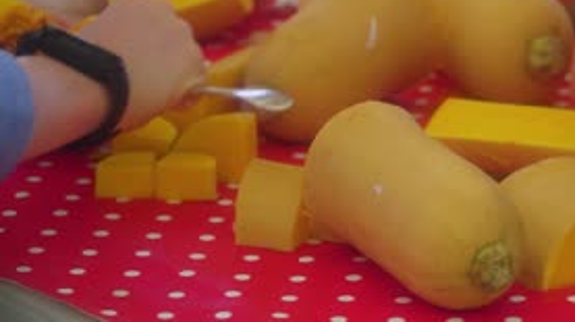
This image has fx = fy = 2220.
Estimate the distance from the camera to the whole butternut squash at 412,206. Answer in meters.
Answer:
About 1.27 m
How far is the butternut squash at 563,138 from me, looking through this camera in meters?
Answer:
About 1.41 m
